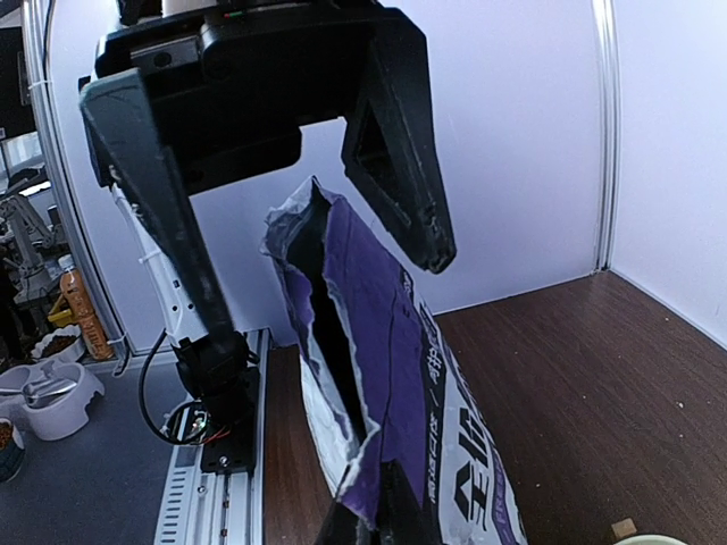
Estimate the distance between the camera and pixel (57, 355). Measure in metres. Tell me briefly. The camera's distance to pixel (57, 355) comes out to 0.567 m.
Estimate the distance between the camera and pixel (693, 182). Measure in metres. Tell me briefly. The camera's distance to pixel (693, 182) comes out to 0.480 m.
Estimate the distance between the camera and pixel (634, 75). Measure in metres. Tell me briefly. The camera's distance to pixel (634, 75) comes out to 0.544 m.
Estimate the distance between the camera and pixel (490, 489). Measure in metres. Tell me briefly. The camera's distance to pixel (490, 489) comes out to 0.146 m.
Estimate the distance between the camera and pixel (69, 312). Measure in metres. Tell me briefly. The camera's distance to pixel (69, 312) comes out to 0.692 m.
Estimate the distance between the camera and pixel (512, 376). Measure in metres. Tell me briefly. The camera's distance to pixel (512, 376) comes out to 0.494 m.
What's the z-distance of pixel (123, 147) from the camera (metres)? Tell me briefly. Measured from the camera, pixel (123, 147) is 0.079 m away.
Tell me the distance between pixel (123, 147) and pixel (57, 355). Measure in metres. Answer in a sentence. The direct distance between pixel (123, 147) and pixel (57, 355) works out to 0.760 m.
